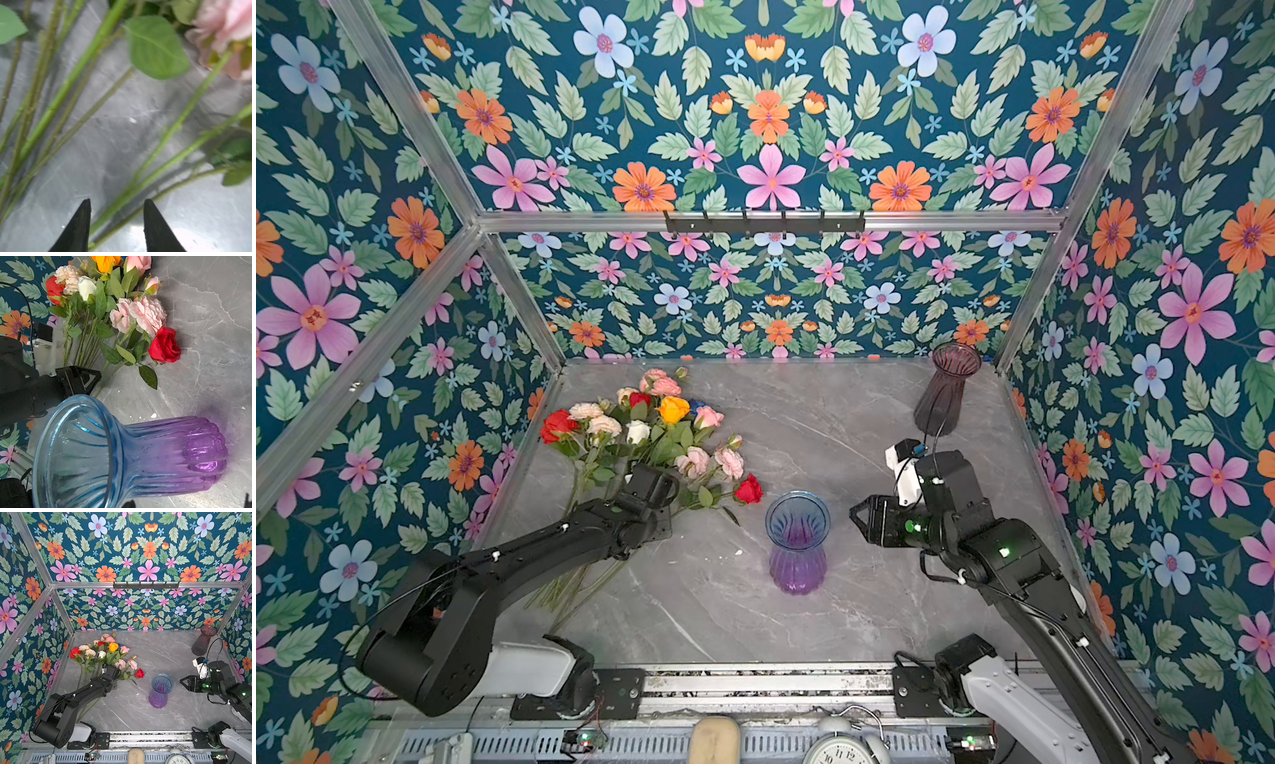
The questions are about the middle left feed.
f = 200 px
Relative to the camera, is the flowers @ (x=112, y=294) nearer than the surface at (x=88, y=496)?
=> No.
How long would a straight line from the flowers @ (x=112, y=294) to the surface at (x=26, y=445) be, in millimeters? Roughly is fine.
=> About 585 mm.
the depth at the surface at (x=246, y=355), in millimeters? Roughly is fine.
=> About 280 mm.
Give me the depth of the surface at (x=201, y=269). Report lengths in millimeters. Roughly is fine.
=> About 383 mm.
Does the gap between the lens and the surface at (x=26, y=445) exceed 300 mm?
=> Yes.
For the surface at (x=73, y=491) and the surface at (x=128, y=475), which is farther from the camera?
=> The surface at (x=73, y=491).
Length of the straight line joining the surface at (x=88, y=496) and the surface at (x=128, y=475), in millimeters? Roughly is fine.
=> About 63 mm.
